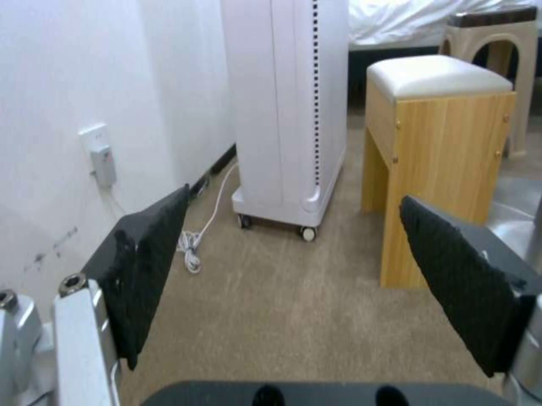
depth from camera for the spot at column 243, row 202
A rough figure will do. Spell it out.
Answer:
nine hundred eighty-eight millimetres
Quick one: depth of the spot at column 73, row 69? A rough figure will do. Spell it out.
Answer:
six hundred ninety-eight millimetres
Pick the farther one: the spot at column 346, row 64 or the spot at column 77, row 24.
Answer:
the spot at column 346, row 64
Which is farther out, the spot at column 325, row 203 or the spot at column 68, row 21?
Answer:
the spot at column 325, row 203
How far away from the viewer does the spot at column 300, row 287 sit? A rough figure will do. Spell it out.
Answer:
seven hundred ninety-one millimetres
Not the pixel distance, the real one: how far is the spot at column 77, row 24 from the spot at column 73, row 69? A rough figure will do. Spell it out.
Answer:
eighty-seven millimetres
